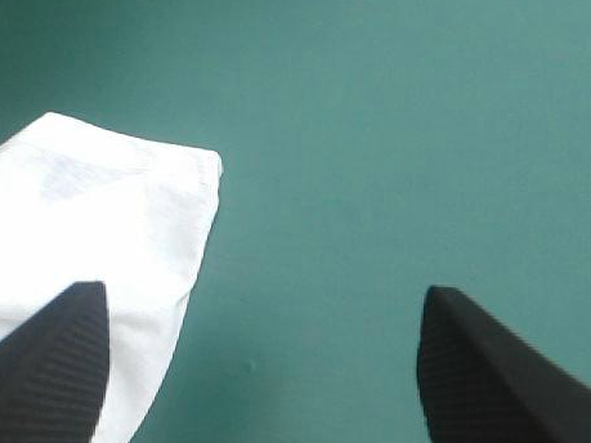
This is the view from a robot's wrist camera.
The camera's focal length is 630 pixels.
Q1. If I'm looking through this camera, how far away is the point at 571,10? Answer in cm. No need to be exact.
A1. I'd estimate 42cm.

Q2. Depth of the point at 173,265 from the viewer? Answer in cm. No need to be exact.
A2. The depth is 35cm.

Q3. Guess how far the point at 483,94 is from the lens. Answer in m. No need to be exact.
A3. Roughly 0.40m from the viewpoint.

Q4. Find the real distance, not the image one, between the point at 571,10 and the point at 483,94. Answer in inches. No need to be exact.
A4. Close to 3in.

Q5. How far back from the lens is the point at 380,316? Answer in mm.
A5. Estimated at 365mm.

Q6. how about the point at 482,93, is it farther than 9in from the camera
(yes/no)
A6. yes

